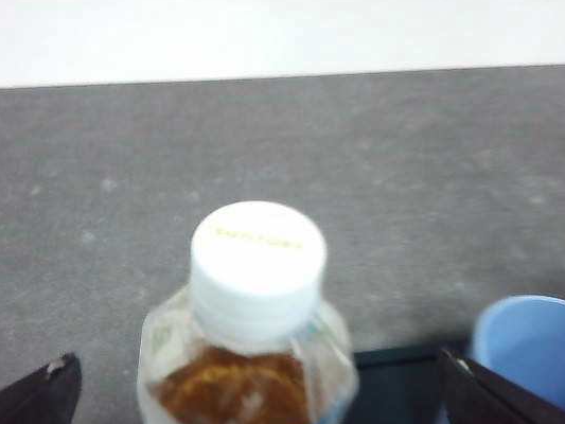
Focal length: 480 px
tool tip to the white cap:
36 mm.
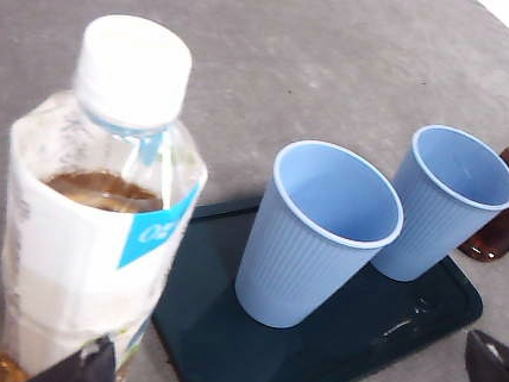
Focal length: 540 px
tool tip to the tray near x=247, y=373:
226 mm.
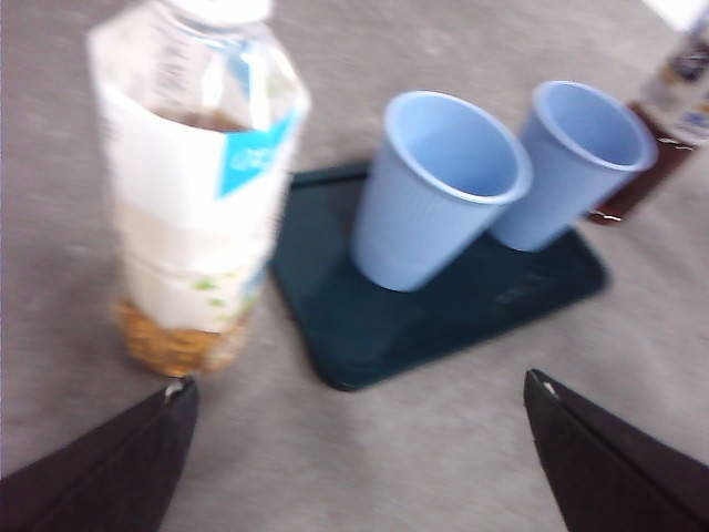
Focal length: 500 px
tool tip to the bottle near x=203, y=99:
90 mm.
